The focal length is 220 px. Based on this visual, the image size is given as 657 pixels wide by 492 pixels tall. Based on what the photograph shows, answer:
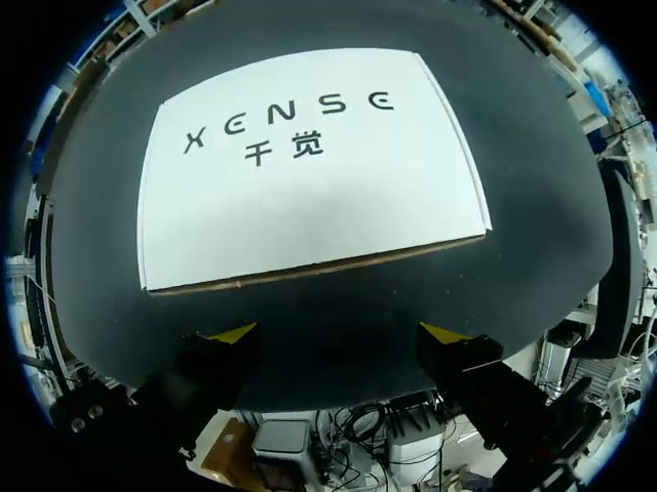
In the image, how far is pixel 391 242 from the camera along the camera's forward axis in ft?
0.431

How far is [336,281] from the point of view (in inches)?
5.16

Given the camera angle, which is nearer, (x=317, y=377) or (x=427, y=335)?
(x=427, y=335)

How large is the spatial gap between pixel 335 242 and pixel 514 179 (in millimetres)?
177

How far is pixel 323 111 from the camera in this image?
137 millimetres

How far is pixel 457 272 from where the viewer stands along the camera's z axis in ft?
0.441

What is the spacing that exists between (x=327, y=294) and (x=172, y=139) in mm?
194

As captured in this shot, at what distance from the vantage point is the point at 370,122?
0.446 ft

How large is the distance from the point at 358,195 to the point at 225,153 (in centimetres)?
10.5

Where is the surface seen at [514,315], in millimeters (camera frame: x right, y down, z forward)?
(153, 54, 135)

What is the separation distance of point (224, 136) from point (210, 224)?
71 millimetres

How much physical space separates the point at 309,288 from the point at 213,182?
0.339ft

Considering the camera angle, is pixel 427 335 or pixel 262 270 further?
pixel 262 270

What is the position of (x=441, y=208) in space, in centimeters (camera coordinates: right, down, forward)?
(7.1, -3.1, 13.3)

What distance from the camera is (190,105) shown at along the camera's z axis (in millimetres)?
136

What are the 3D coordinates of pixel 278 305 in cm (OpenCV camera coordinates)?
(-3.7, 3.3, 13.0)

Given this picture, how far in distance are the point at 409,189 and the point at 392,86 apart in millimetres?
100

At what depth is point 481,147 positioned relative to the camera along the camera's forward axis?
0.141 metres

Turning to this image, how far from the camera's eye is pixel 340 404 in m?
0.128

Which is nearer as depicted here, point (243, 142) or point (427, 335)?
point (427, 335)

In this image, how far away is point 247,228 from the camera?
5.20 inches
